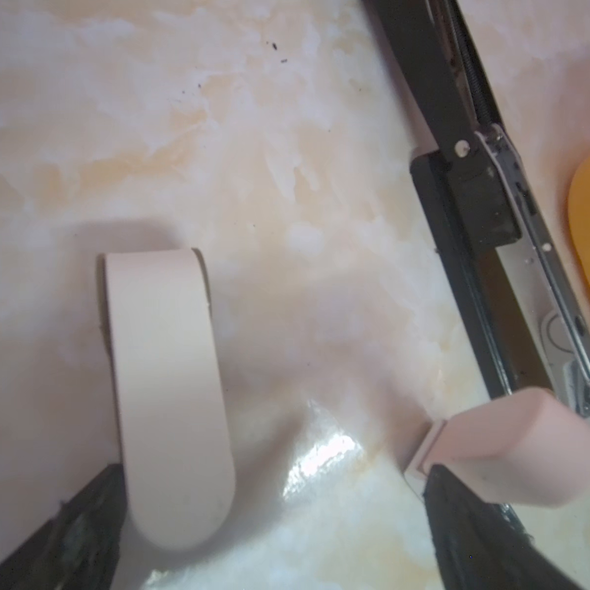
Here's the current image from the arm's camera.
Input: If y increases upward from the bottom of the image, is the y of the black stapler at (472, 168) minus the y of the pink stapler at (517, 449) negative or positive?
Output: positive
Input: Sorting objects by depth in ascending order, with depth measured from the camera, which comes first, the pink stapler at (517, 449) or the black stapler at (472, 168)?
Output: the pink stapler
Input: If the gripper's shell got scuffed by the pink stapler at (517, 449), which side, left or right in the camera's view, would the scuff most likely be on?
Output: right
Input: Applying a synthetic depth-of-field filter focused right near the lens, which would lose less detail, the pink stapler at (517, 449) or the black stapler at (472, 168)?
Output: the pink stapler
Input: Scanning this photo from bottom to top, which do you reach first, the black stapler at (472, 168) or the pink stapler at (517, 449)?
Output: the pink stapler
